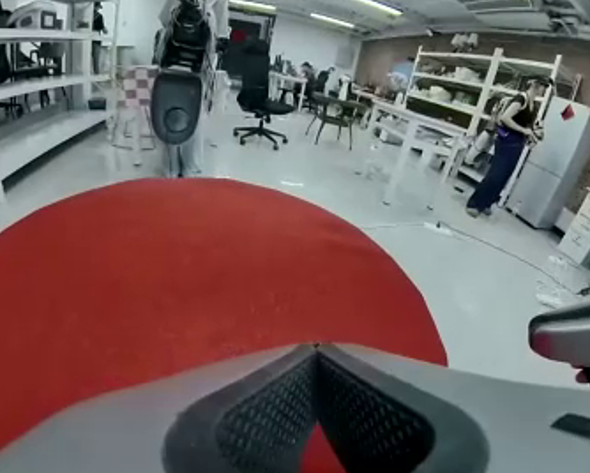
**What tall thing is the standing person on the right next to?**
A white fridge or cabinet

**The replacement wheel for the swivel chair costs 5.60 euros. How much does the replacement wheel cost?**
5.60 euros

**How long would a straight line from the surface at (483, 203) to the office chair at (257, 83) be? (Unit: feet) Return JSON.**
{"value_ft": 8.6}

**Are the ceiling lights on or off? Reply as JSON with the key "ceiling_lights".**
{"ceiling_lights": "on"}

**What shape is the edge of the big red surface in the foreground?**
Its edge is curved, like part of a circle.

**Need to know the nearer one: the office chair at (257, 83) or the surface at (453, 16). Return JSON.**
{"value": "office chair at (257, 83)"}

